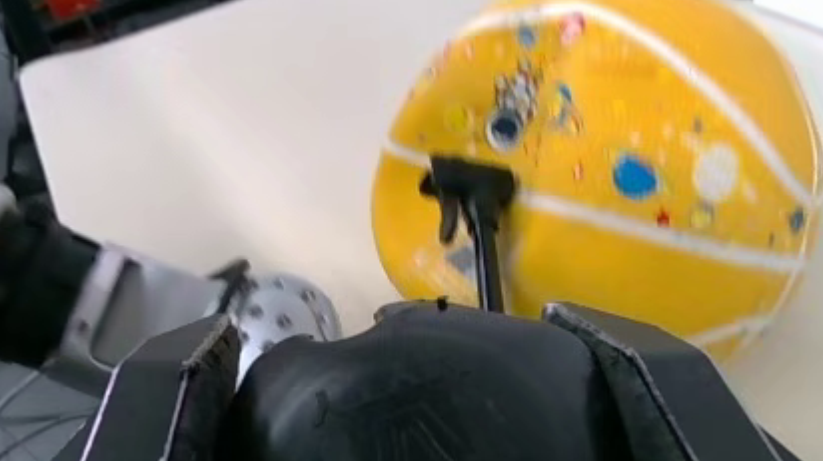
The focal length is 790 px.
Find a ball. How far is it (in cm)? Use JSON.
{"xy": [646, 116], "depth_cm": 24.7}
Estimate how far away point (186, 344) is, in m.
0.083
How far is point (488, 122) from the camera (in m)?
0.308
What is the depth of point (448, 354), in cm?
7.7
